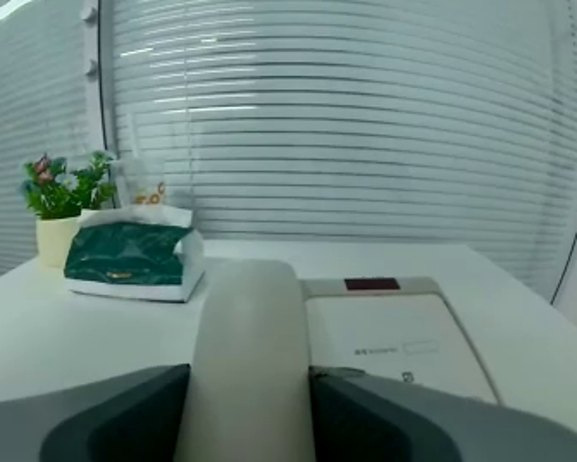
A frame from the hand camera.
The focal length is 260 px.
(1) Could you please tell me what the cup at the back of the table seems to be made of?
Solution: Clear plastic
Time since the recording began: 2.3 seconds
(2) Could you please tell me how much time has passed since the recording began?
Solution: 2.3 seconds have passed since the recording began.
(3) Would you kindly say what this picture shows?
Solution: It shows a gripper's view of a pale, rounded object in front of a white table holding a few items, with closed blinds behind.
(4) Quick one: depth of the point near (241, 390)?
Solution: 8 centimetres
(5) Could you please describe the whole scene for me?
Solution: A gripper with dark pads is at a white table, with a pale, rounded, elongated object between its fingers. On the table there are a potted plant with flowers, a green and white packet, a cup and a flat white device with a dark red panel. Closed horizontal blinds fill the background.
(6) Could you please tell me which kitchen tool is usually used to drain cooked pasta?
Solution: A colander
